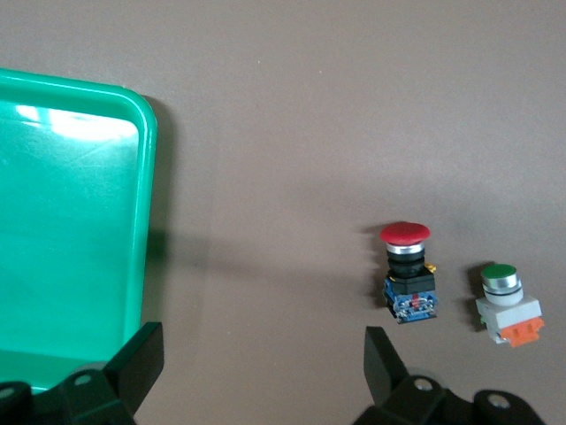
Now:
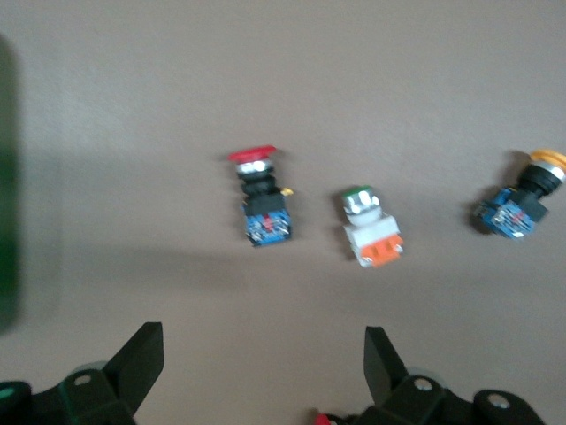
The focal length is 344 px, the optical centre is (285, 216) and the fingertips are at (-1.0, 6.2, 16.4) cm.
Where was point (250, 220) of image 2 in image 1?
[400, 299]
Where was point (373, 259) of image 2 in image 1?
[512, 339]
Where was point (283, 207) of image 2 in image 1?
[433, 288]
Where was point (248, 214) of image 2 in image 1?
[397, 292]
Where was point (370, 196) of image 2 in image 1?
[516, 280]
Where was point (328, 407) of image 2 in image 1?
out of view
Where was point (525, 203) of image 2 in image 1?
out of view
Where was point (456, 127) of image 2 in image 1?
out of view
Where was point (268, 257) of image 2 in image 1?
[409, 331]
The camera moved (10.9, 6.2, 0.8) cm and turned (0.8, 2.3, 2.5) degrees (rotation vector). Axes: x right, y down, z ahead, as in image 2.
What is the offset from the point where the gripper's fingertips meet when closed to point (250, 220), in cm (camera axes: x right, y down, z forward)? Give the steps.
In image 1: (400, 299)
Lens distortion: small
With the camera's turn undone = (400, 299) rotated by (-0.8, -2.3, -2.5) degrees = (389, 298)
Shift in x = 389 - 250 = 139 px
Pixels from centre = 389 - 285 = 104 px
Depth = (focal length * move right - pixels from centre * move ahead) / shift = (344 * 10.9 - 104 * 0.8) / 139 = (3749.6 - 83.2) / 139 = 3666.4 / 139 = 26.4 cm
Right of the camera = (x - centre x) * depth / focal length = (250 - 285) * 26.4 / 344 = -2.7 cm
Down from the camera = (y - centre y) * depth / focal length = (220 - 216) * 26.4 / 344 = 0.3 cm
Offset = (right, down, depth) - fingertips = (-2.7, 0.3, 26.4) - (-1.0, 6.2, 16.4) = (-1.7, -5.9, 10.0) cm
Would the fingertips close on that exact spot? no
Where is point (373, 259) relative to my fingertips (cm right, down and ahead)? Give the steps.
In image 1: (512, 339)
Lens distortion: small
With the camera's turn undone = (512, 339) rotated by (-0.8, -2.3, -2.5) degrees = (499, 332)
Shift in x = 499 - 373 = 126 px
Pixels from centre = 499 - 285 = 214 px
Depth = (focal length * move right - pixels from centre * move ahead) / shift = (344 * 10.9 - 214 * 0.8) / 126 = (3749.6 - 171.2) / 126 = 3578.4 / 126 = 28.4 cm
Right of the camera = (x - centre x) * depth / focal length = (373 - 285) * 28.4 / 344 = 7.3 cm
Down from the camera = (y - centre y) * depth / focal length = (259 - 216) * 28.4 / 344 = 3.6 cm
Offset = (right, down, depth) - fingertips = (7.3, 3.6, 28.4) - (-1.0, 6.2, 16.4) = (8.3, -2.6, 12.0) cm
Would the fingertips close on that exact spot? no
